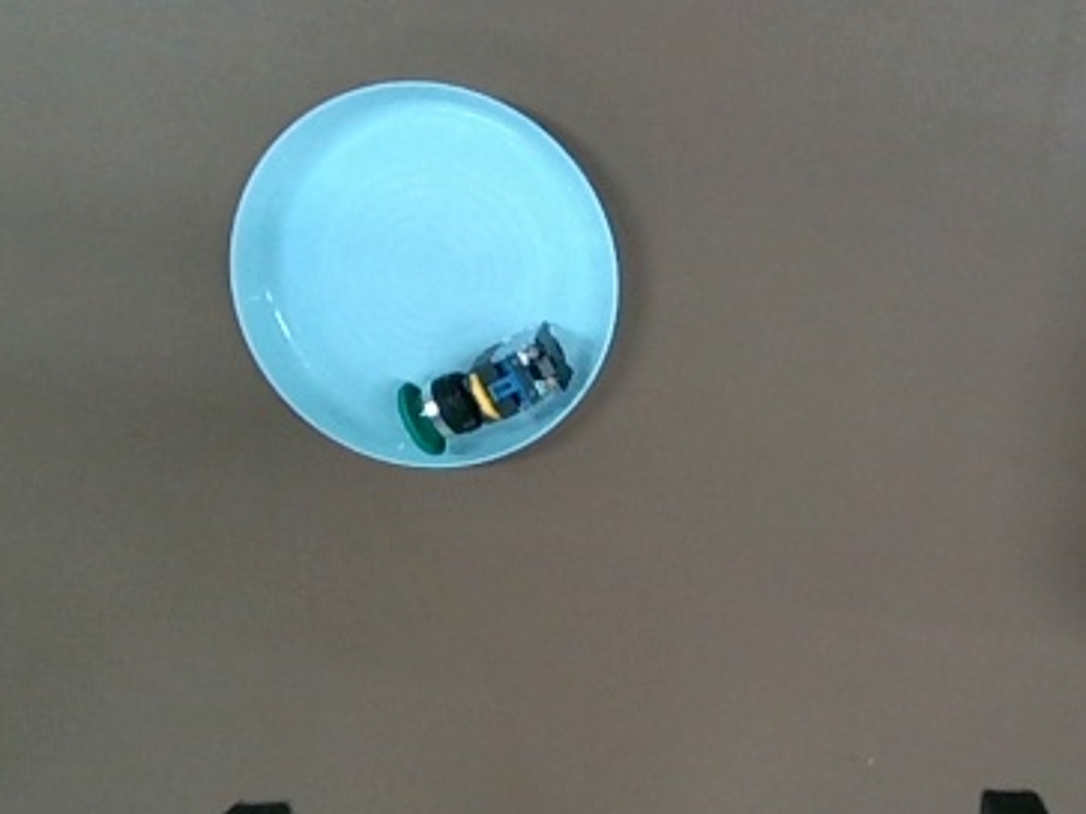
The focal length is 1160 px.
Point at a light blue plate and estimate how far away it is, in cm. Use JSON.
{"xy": [414, 225], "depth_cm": 56.2}
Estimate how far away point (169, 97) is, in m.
0.556
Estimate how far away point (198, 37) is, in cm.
55.0
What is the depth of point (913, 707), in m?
0.618
